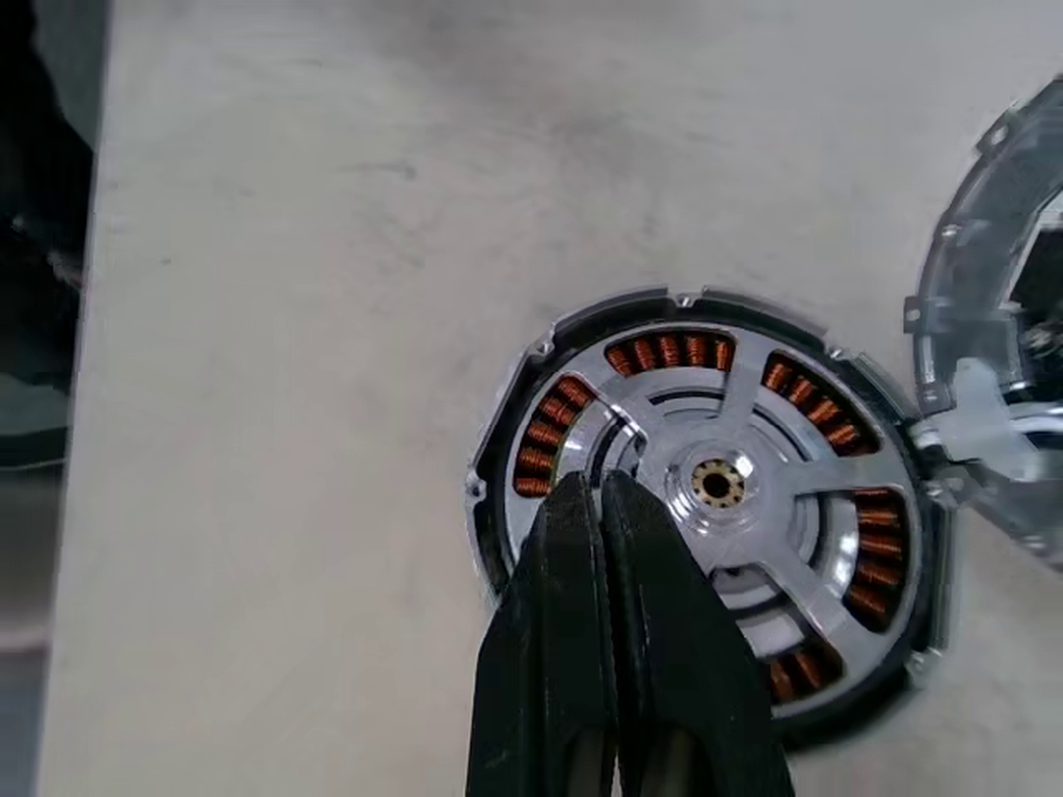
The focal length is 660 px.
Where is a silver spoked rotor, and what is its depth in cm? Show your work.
Location: (733, 497)
Edge pixels: (538, 386), (913, 604)
Size in pixels = sqrt((913 - 538)^2 + (604 - 386)^2) = 434 px
Physical size ≈ 7.3 cm
Depth = focal length * physical size / size in pixels = 660 * 7.3 / 434 = 11.1 cm
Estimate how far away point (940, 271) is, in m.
0.114
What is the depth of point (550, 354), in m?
0.124
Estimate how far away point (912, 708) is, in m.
0.107
